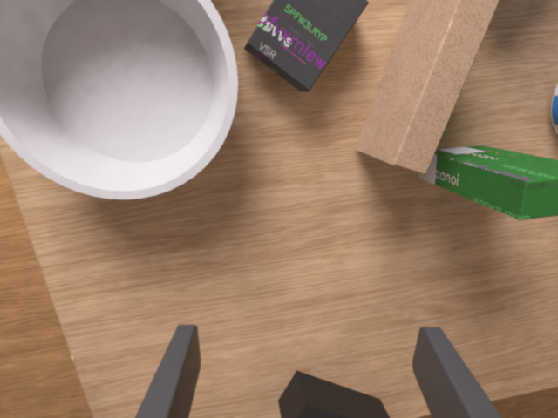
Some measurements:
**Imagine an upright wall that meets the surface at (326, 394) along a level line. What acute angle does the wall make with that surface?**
Roughly 0°.

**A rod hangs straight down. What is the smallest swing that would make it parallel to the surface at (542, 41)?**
Roughly 90°.

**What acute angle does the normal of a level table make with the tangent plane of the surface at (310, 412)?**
Roughly 89°.

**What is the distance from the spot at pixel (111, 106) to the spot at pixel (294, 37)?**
Roughly 0.119 m.

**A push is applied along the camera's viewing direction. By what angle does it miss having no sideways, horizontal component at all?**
Roughly 19°.

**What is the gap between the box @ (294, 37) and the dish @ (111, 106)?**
Roughly 0.013 m.

